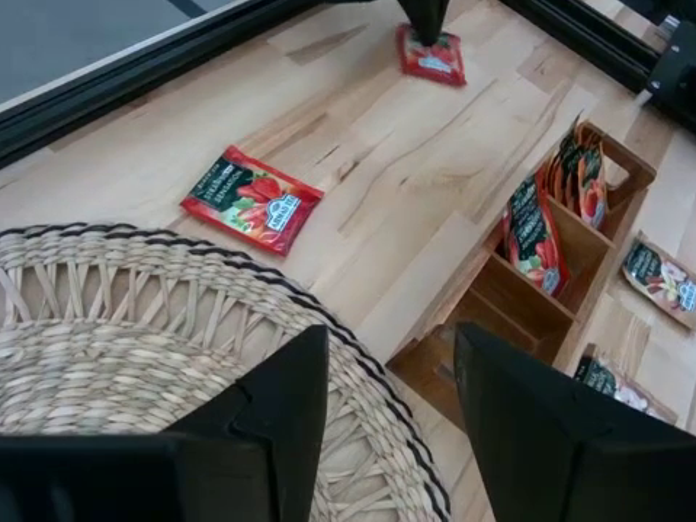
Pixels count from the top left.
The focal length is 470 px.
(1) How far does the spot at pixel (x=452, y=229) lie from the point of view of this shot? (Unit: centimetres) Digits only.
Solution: 36
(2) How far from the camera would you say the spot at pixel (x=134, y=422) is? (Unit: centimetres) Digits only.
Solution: 23
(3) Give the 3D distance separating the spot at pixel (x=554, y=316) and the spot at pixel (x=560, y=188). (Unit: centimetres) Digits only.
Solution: 10
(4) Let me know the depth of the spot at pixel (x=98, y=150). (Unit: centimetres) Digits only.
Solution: 31
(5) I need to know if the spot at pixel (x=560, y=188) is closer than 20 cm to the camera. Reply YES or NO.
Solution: NO
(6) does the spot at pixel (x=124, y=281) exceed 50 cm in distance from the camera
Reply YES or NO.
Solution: NO
